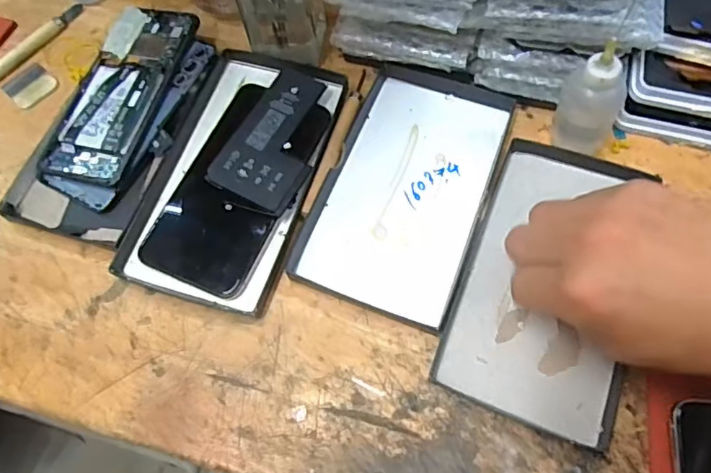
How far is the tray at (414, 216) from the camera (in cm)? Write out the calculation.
Edge pixels: (442, 78), (361, 306)
True span ~ 16.6 cm
Span in the image = sqrt((442 - 361)**2 + (306 - 78)**2) = 242 px
Focal length ~ 560 px
Depth = focal length * true span / span in the image = 560 * 16.6 / 242 = 38.4 cm
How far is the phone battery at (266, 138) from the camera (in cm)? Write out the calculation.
Edge pixels: (320, 82), (236, 197)
True span ~ 10.4 cm
Span in the image = sqrt((320 - 236)**2 + (197 - 82)**2) = 142 px
Depth = focal length * true span / span in the image = 560 * 10.4 / 142 = 41.0 cm
